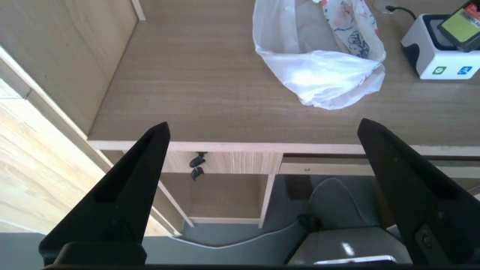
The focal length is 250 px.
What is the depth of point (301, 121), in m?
0.404
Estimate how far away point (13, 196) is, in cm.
54.0
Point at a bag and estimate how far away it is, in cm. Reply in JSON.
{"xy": [319, 45], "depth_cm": 50.2}
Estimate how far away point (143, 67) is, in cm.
46.5
